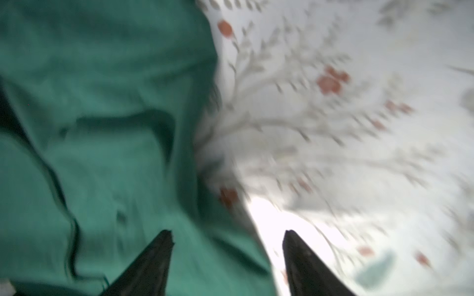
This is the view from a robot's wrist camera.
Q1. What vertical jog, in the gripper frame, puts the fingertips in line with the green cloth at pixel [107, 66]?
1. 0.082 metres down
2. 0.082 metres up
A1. 2.

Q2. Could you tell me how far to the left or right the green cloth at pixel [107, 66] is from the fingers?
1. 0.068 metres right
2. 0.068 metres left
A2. 2.

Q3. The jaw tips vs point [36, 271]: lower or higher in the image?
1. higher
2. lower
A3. 1.

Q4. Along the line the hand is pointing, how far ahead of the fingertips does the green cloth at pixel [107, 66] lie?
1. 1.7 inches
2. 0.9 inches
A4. 1.

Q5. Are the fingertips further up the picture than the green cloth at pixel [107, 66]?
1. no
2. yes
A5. 1.

